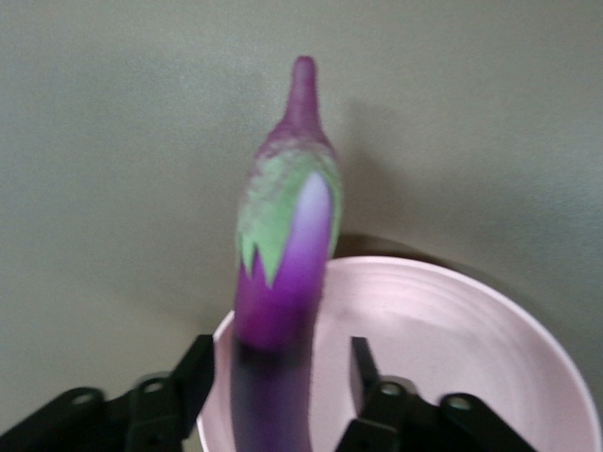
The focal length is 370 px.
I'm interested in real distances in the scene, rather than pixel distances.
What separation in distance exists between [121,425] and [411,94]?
0.172m

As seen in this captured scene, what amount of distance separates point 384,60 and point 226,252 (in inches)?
5.11

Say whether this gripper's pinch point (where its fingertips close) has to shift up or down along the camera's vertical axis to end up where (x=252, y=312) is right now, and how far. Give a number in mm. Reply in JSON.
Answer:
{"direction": "up", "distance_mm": 31}

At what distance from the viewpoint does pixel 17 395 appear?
0.269 meters

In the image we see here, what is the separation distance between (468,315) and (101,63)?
9.32 inches

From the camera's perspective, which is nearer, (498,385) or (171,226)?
(498,385)

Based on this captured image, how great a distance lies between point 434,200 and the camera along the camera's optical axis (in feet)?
0.583

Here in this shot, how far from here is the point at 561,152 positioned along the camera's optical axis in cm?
16.3

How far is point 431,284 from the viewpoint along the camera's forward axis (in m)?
0.173

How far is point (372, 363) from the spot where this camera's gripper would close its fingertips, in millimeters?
48

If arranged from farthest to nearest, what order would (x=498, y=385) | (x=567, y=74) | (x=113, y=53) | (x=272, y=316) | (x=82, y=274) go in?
(x=82, y=274) → (x=113, y=53) → (x=498, y=385) → (x=567, y=74) → (x=272, y=316)

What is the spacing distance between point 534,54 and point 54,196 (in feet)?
0.893

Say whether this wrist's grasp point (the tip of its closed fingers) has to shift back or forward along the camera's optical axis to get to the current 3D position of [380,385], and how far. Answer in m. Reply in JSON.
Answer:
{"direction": "back", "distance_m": 0.048}

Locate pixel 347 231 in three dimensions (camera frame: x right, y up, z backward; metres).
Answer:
(0.022, -0.001, -0.190)

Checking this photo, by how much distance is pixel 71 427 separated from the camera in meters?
0.095

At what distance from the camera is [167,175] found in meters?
0.208

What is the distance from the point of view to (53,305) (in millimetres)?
245

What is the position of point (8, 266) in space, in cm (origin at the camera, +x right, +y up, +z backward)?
(-20.1, -2.5, -24.7)

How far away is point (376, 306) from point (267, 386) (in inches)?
2.80

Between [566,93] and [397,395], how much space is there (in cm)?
14.8

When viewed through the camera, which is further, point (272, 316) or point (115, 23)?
point (115, 23)

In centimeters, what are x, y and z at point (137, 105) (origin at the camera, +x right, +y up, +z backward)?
(-9.4, 6.9, -20.3)

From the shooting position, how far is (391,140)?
0.177 m

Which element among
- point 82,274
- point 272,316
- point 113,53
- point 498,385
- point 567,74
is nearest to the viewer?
point 272,316

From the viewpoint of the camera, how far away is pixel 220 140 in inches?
7.74

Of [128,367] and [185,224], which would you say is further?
[128,367]

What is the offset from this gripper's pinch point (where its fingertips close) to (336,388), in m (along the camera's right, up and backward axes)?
(0.028, -0.026, -0.038)
